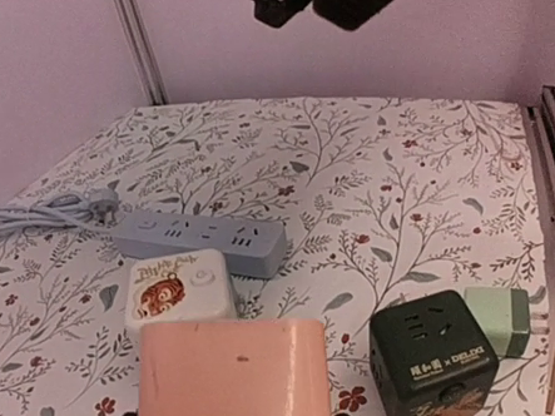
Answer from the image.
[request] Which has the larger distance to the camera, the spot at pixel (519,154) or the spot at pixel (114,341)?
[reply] The spot at pixel (519,154).
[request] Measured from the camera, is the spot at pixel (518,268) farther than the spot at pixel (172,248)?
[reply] No.
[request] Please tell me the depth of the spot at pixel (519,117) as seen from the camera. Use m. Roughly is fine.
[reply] 0.50 metres.
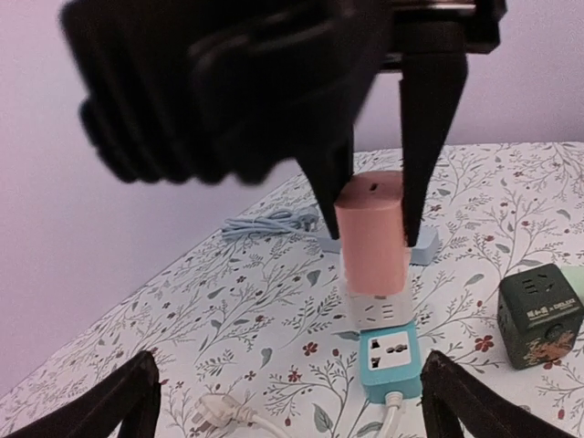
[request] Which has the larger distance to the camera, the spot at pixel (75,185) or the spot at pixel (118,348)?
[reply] The spot at pixel (75,185).
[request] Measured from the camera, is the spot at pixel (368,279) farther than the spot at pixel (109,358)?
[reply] No.
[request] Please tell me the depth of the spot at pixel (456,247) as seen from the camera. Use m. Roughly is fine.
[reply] 0.34 metres.
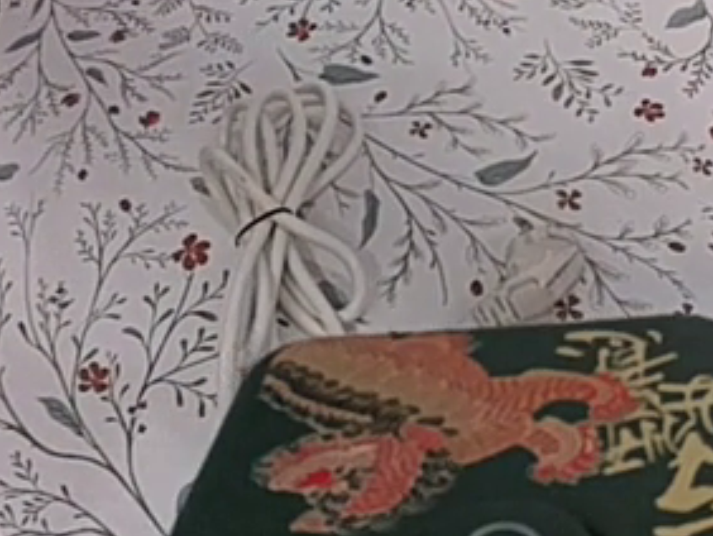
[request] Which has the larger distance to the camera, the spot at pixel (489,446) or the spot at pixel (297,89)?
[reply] The spot at pixel (297,89).
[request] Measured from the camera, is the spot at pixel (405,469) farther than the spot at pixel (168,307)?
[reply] No.
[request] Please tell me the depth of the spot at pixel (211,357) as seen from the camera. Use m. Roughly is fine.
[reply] 0.38 metres.
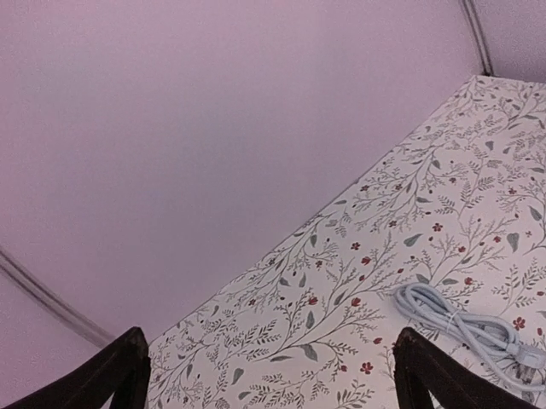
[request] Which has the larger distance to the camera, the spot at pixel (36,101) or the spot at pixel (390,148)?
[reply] The spot at pixel (390,148).
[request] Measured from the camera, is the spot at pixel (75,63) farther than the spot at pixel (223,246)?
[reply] No.
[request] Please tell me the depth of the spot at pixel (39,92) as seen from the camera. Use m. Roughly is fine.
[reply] 0.34 metres.
